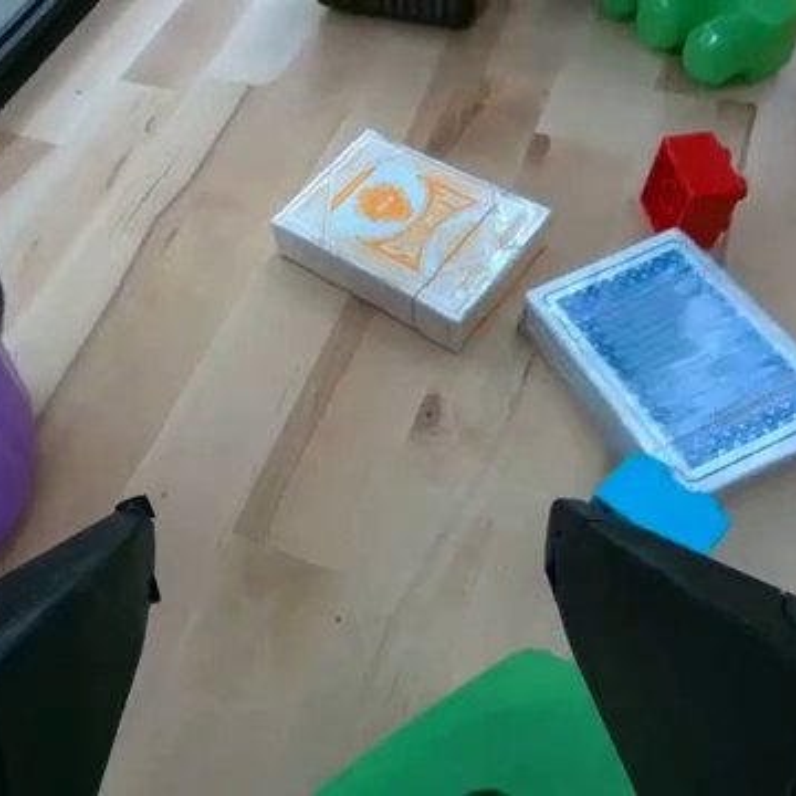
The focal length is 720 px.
the green die at [474, 726] L/R	Right
